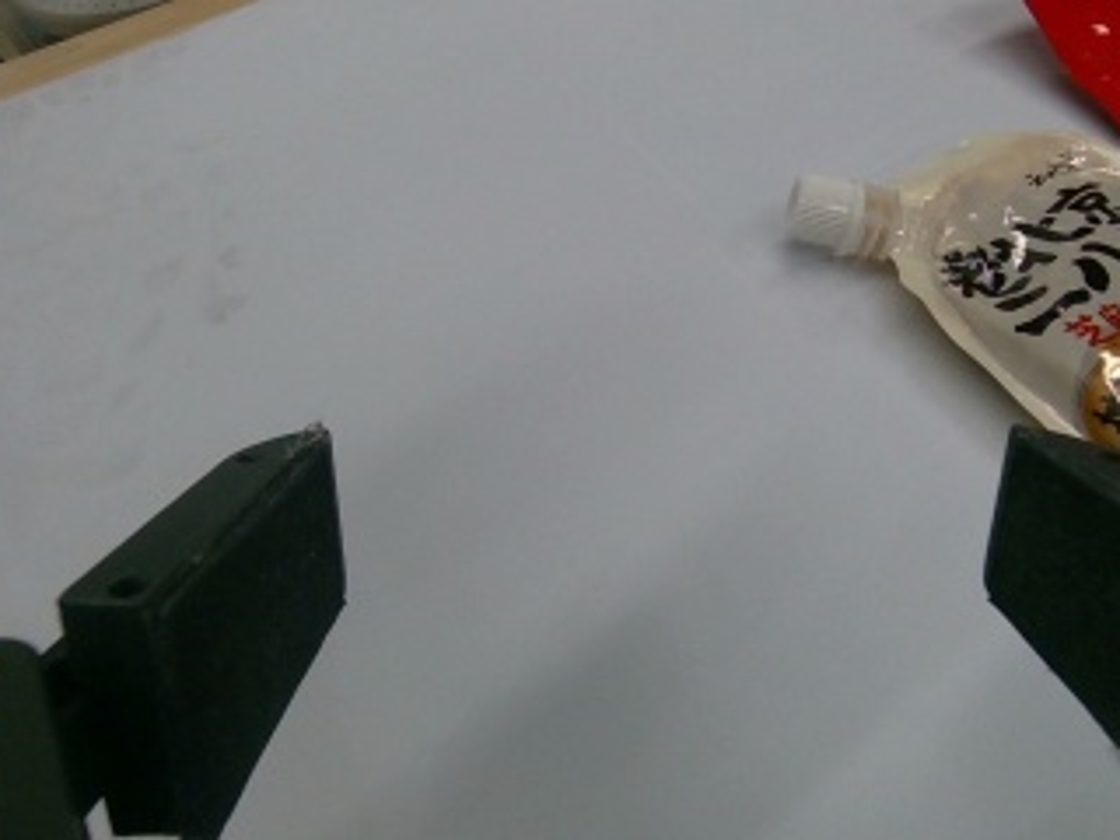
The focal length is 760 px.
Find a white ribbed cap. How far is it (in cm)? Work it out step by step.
Position in the image: (824, 204)
Opposite edges: (789, 215), (862, 215)
Size in the image = 862 - 789 = 73 px
Real size ~ 1.8 cm
Distance = focal length * real size / size in the image = 760 * 1.8 / 73 = 18.7 cm
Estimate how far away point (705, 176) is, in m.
0.235
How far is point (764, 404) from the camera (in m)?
0.183
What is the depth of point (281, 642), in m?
0.082
